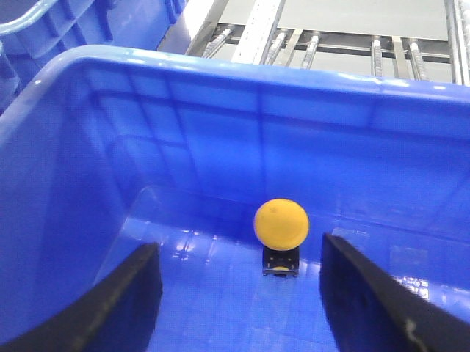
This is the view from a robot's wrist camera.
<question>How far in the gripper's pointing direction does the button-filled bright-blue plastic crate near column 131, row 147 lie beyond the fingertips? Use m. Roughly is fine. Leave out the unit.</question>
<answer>0.21</answer>
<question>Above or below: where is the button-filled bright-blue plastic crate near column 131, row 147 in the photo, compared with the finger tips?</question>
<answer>above</answer>
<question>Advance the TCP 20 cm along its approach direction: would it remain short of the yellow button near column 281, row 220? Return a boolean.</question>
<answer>false</answer>
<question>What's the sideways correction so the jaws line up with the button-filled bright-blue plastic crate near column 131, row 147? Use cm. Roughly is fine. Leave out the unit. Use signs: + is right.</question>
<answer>-9</answer>
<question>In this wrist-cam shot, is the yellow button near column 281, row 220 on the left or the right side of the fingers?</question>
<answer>right</answer>
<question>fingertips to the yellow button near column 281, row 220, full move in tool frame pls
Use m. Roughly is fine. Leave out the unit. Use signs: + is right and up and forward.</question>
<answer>[0.03, -0.05, 0.13]</answer>
